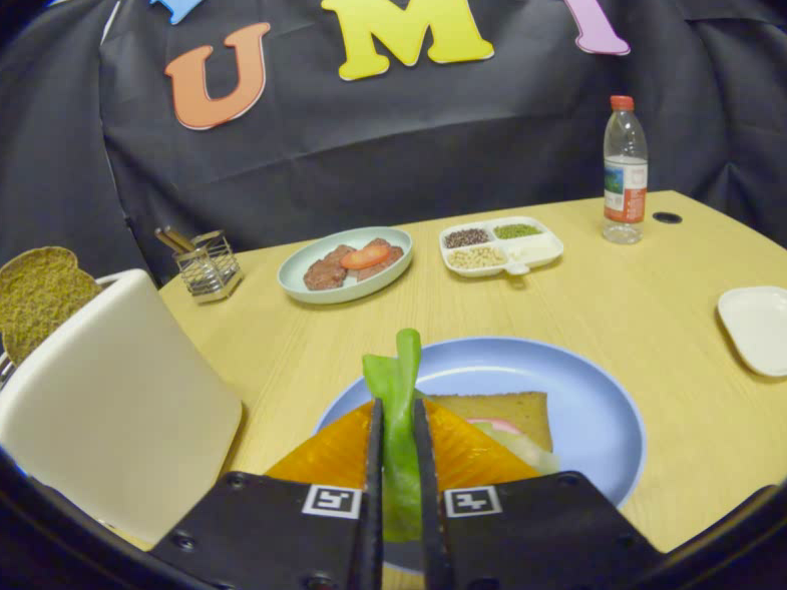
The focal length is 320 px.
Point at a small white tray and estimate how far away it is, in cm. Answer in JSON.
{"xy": [529, 251], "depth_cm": 40.3}
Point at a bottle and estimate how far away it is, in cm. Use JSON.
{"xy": [624, 133], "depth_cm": 32.2}
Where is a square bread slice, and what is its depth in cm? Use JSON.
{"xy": [511, 407], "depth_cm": 16.8}
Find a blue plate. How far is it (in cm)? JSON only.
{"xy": [471, 367], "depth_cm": 23.3}
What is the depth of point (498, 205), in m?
0.733
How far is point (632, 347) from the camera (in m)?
0.224
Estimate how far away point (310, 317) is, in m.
0.375
